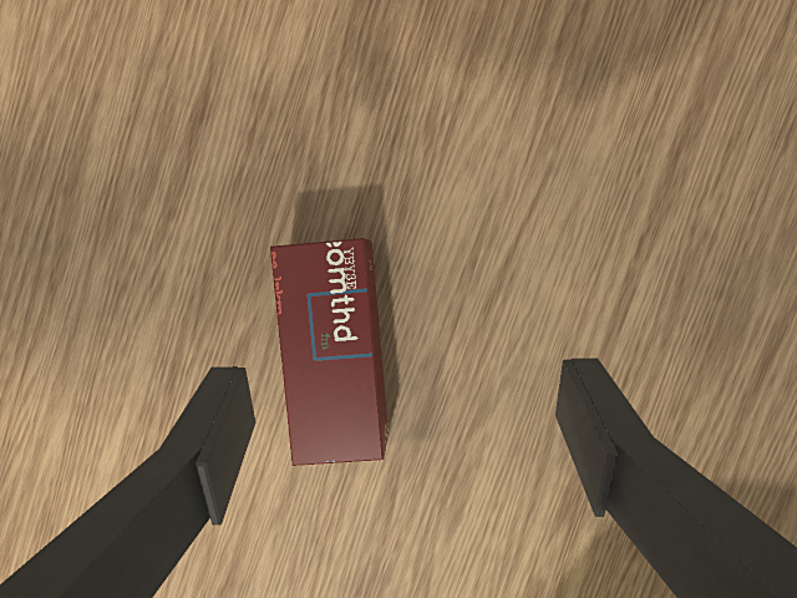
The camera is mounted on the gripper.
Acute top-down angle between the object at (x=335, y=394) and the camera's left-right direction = 85°
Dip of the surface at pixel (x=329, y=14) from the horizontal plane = 0°
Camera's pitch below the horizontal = 85°
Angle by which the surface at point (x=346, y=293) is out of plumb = 90°
